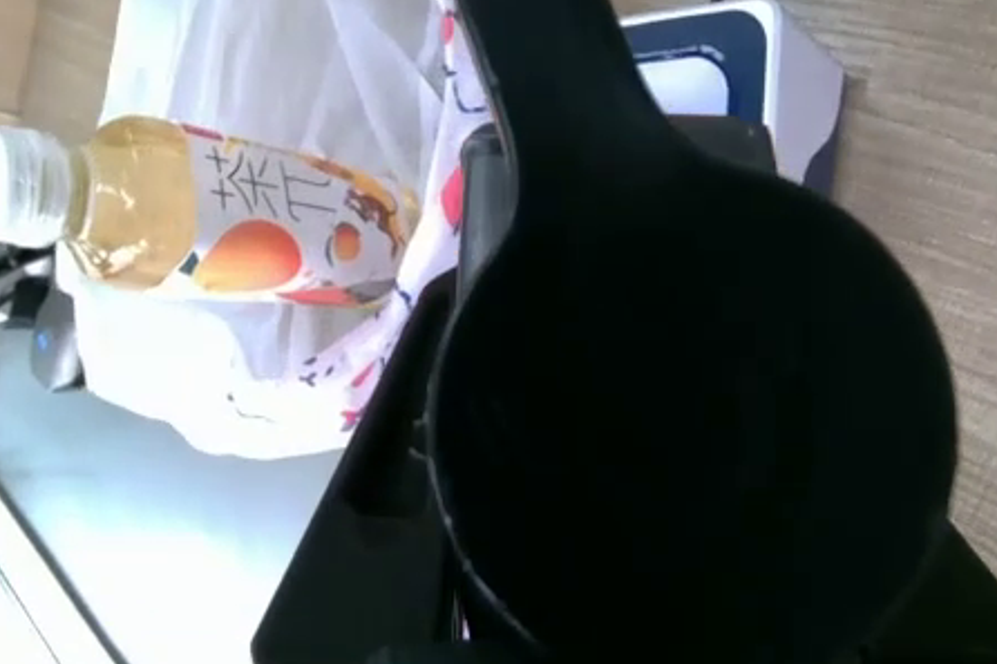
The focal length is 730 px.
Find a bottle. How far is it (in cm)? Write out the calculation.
Pixel: (191, 211)
Opposite edges: (169, 293), (206, 129)
Size in the image = sqrt((206 - 169)^2 + (293 - 129)^2) = 168 px
True size: about 6.5 cm
Distance = focal length * true size / size in the image = 730 * 6.5 / 168 = 28.2 cm
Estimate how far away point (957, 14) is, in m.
0.219
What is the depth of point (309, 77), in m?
0.393
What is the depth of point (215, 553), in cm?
168.6
